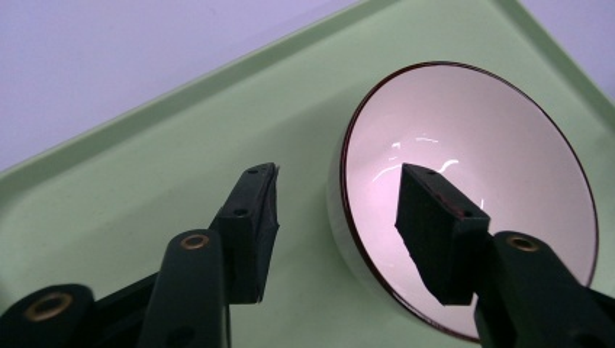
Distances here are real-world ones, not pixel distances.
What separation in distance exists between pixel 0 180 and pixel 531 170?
24.0 centimetres

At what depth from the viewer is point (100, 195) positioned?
0.487ft

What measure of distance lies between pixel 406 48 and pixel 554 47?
129 millimetres

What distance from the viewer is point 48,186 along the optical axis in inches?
5.65

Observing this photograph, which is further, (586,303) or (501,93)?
(501,93)

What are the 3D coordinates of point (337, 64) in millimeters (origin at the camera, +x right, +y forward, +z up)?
(19, 206, 72)

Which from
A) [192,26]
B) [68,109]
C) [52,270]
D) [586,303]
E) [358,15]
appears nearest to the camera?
[586,303]

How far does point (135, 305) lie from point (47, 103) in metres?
0.14

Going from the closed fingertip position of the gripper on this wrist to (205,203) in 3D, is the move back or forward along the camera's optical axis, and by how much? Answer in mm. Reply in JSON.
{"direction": "forward", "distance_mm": 46}

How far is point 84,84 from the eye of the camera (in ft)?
0.53

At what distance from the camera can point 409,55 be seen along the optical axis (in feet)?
0.74

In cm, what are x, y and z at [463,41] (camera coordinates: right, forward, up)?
(12.1, 24.3, 10.3)

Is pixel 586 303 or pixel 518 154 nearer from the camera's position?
pixel 586 303

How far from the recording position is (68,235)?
0.14 metres

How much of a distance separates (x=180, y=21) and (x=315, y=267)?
16.4 centimetres

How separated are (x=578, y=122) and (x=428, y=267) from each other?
0.25m

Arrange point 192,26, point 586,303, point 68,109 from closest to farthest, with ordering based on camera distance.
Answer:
point 586,303 < point 68,109 < point 192,26

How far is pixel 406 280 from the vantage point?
0.17 metres

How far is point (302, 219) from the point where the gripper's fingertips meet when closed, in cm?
6.0

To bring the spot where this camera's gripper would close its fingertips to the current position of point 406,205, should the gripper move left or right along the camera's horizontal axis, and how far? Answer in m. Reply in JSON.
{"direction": "right", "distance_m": 0.022}

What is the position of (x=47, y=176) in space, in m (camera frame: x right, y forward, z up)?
(-0.118, 0.142, -0.001)

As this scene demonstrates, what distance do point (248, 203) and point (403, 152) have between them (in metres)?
0.12

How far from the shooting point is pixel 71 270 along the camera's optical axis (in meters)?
0.14

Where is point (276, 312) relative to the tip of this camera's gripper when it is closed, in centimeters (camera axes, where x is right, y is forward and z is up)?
(-2.5, 3.9, -6.0)

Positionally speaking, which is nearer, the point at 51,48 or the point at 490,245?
the point at 490,245

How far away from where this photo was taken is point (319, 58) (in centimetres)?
20.4

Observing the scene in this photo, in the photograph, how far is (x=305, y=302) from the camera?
157 millimetres
